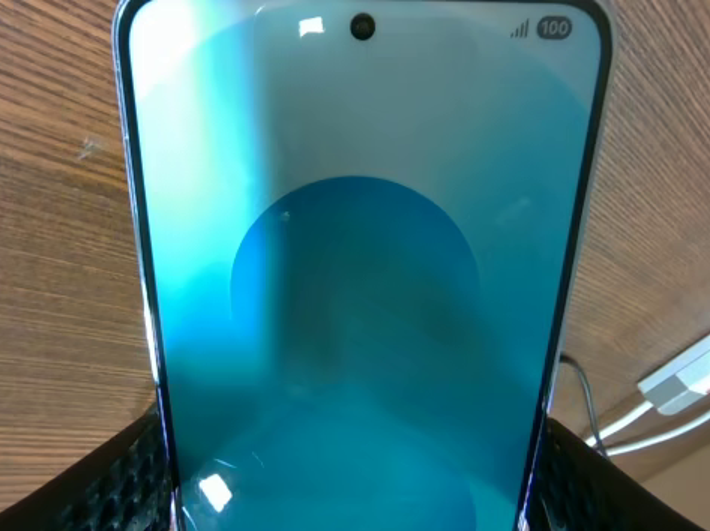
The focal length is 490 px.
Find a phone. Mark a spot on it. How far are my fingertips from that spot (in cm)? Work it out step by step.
Where the fingertips would meet: pixel (346, 443), depth ≈ 9.5 cm
Phone: pixel (361, 135), depth ≈ 6.9 cm
Ahead = object depth - fingertip depth = 6.9 - 9.5 = -2.6 cm
Right of the fingertips ≈ 0.2 cm
Down from the fingertips ≈ -5.3 cm
Straight-line distance = √(ahead² + right² + down²) = √((-2.6)² + 0.2² + (-5.3)²) = 5.9 cm
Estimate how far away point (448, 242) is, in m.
0.07
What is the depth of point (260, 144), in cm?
7.0
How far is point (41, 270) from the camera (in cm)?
14.7
